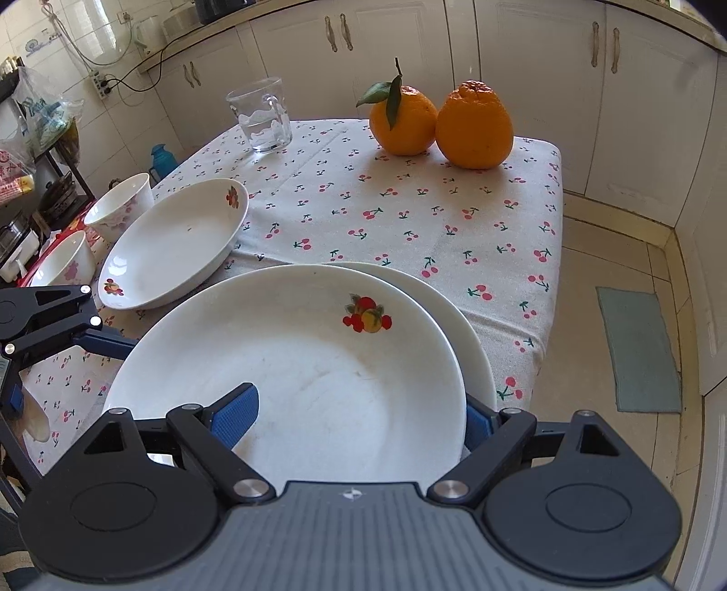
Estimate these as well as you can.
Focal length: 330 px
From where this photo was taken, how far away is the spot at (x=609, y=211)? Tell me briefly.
Roughly 874 mm from the viewpoint.
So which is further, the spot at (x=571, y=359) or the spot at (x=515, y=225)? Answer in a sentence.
The spot at (x=571, y=359) is more distant.
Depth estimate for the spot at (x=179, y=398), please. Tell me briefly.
Roughly 159 mm from the viewpoint.
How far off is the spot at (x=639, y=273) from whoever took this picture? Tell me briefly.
Depth: 790 mm.
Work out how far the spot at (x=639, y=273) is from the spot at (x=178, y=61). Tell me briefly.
Just about 2135 mm.
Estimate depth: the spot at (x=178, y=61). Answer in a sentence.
It's roughly 1160 mm from the lens.
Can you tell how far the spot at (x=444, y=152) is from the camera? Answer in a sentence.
The spot at (x=444, y=152) sits about 314 mm away.
